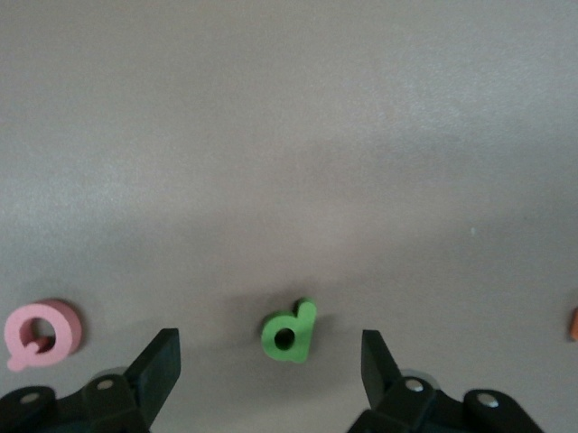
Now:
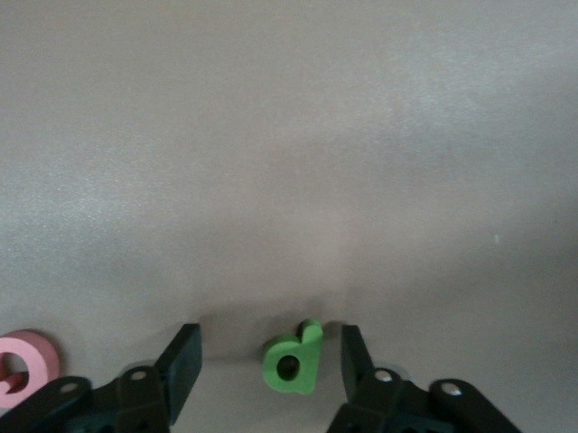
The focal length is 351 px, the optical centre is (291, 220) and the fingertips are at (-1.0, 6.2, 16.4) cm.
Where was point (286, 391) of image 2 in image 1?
[282, 359]
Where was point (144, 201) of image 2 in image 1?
[161, 188]
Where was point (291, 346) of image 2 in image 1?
[287, 320]
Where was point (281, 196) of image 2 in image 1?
[283, 187]
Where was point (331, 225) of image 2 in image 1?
[327, 214]
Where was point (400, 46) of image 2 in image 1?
[393, 57]
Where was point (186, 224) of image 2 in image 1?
[198, 209]
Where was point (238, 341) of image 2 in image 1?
[241, 315]
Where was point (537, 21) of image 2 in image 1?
[515, 39]
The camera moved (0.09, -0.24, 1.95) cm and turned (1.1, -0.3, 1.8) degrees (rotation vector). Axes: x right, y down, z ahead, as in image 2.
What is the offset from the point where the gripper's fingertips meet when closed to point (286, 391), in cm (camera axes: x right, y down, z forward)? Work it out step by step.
Match in image 1: (282, 359)
Lens distortion: small
Without the rotation = (282, 359) rotated by (-1.1, 0.3, -1.8) degrees = (288, 367)
Shift in y = 367 - 391 = -24 px
Pixels from centre = 367 - 220 = 147 px
Depth = (focal length * move down - pixels from centre * move ahead) / shift = (351 * (-0.24) - 147 * 1.95) / (-24) = (-84.24 - 286.65) / (-24) = -370.89 / (-24) = 15.5 cm
Right of the camera = (x - centre x) * depth / focal length = (286 - 291) * 15.5 / 351 = -0.2 cm
Down from the camera = (y - centre y) * depth / focal length = (391 - 220) * 15.5 / 351 = 7.6 cm
Offset = (right, down, depth) - fingertips = (-0.2, 7.6, 15.5) - (-1.0, 6.2, 16.4) = (0.8, 1.4, -0.9) cm
Would closing now pinch that exact spot? maybe
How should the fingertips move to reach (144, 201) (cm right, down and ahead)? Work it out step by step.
Match in image 1: (161, 188)
Lens distortion: small
Without the rotation = (161, 188) rotated by (-1.1, 0.3, -1.8) degrees = (162, 199)
Shift in x = 162 - 144 = 18 px
Pixels from centre = 162 - 291 = -129 px
Depth = (focal length * move right - pixels from centre * move ahead) / shift = (351 * 0.09 - (-129) * 1.95) / 18 = (31.59 - (-251.55)) / 18 = 283.14 / 18 = 15.7 cm
Right of the camera = (x - centre x) * depth / focal length = (144 - 291) * 15.7 / 351 = -6.6 cm
Down from the camera = (y - centre y) * depth / focal length = (201 - 220) * 15.7 / 351 = -0.8 cm
Offset = (right, down, depth) - fingertips = (-6.6, -0.8, 15.7) - (-1.0, 6.2, 16.4) = (-5.6, -7.0, -0.7) cm
Would closing now pinch that exact spot? no
